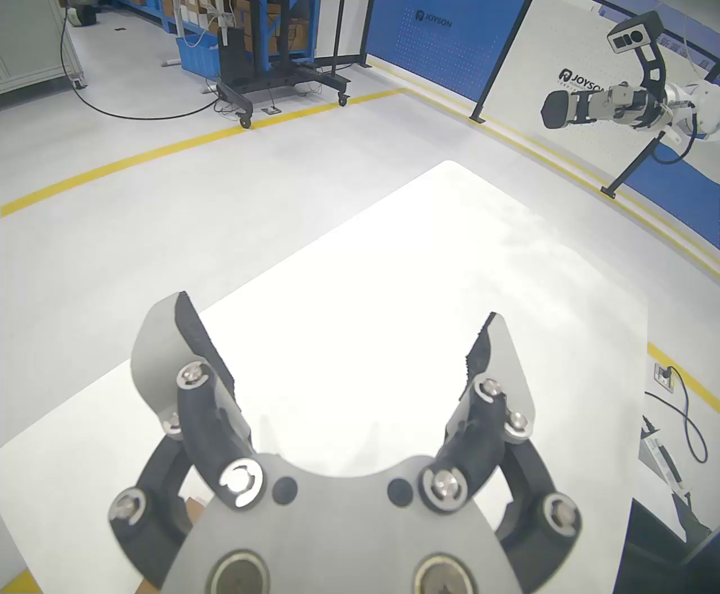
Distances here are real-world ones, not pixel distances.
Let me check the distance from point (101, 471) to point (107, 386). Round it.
9 cm.
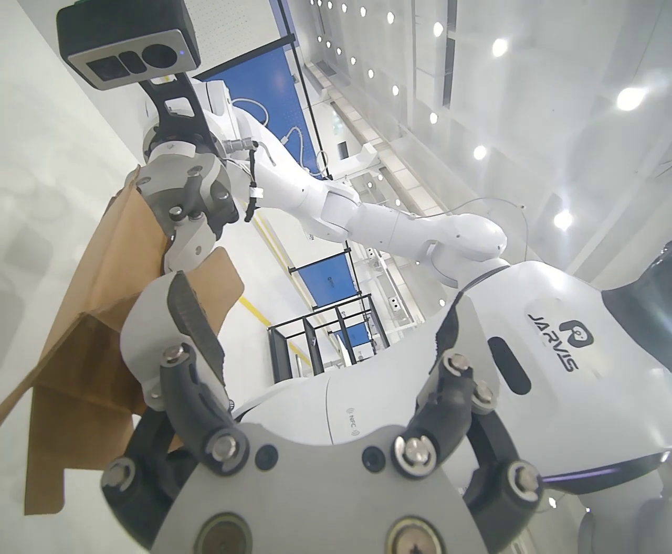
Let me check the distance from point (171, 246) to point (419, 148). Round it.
591 cm.
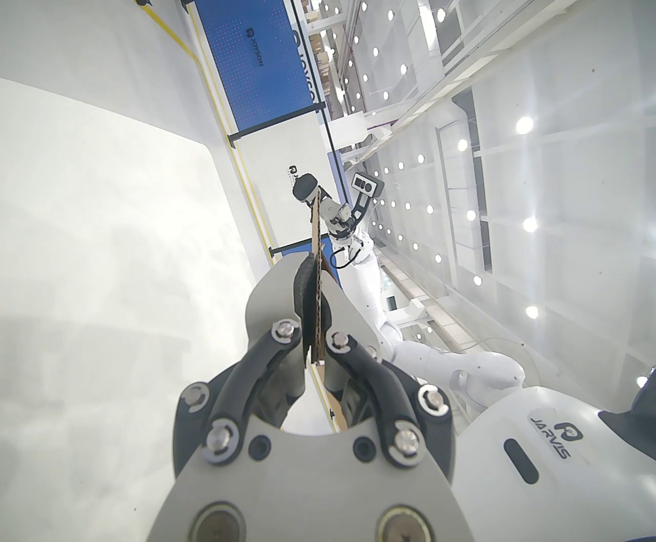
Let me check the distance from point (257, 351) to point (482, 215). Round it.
573 cm.
